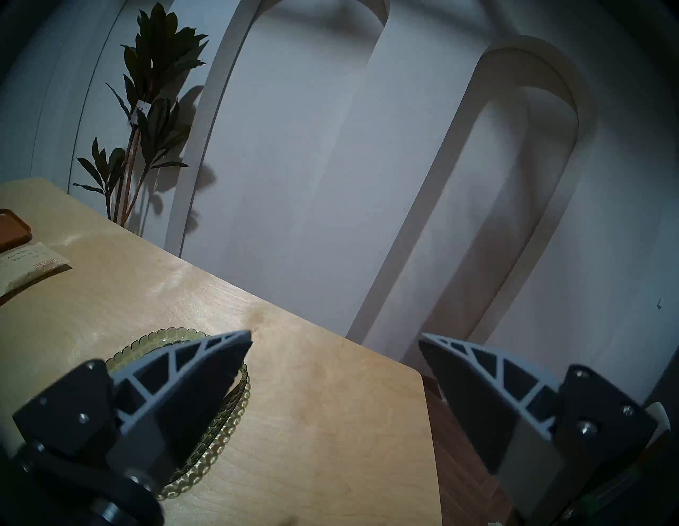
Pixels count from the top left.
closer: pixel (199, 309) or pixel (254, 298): pixel (199, 309)
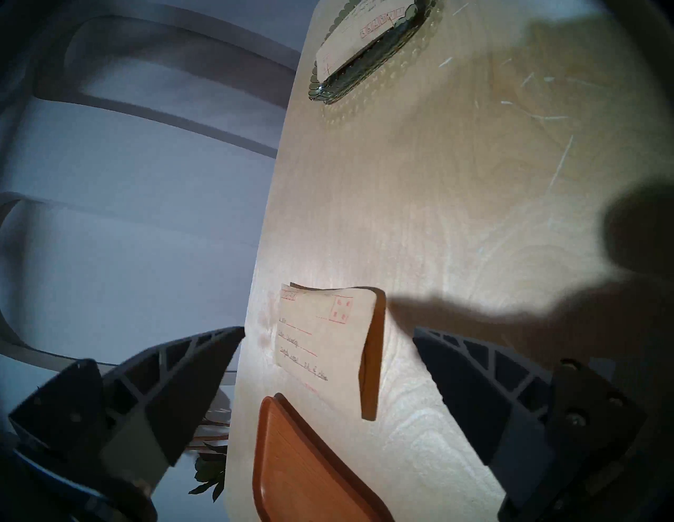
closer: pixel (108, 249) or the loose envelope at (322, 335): loose envelope at (322, 335)
